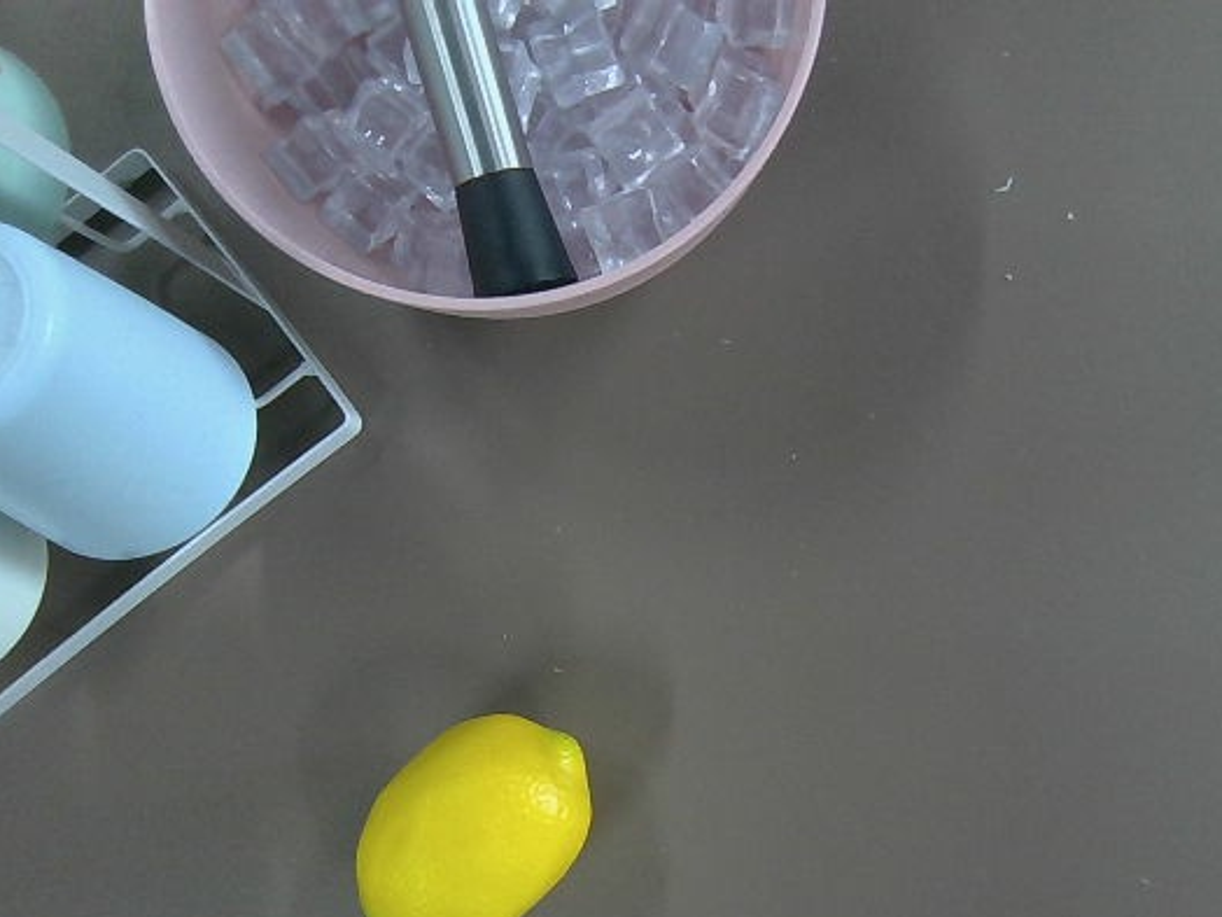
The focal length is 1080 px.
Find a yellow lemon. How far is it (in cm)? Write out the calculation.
Pixel: (474, 831)
Edge pixels: (404, 767), (539, 902)
Span in pixels = √((539 − 404)² + (902 − 767)²) = 191 px
True span ≈ 6.3 cm
Distance from the camera = focal length × true span ÷ span in pixels = 1080 × 6.3 ÷ 191 = 35.6 cm
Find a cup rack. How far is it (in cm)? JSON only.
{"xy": [348, 423], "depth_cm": 39.2}
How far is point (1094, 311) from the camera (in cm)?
40.1
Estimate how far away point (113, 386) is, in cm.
26.6
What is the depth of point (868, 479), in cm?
40.1
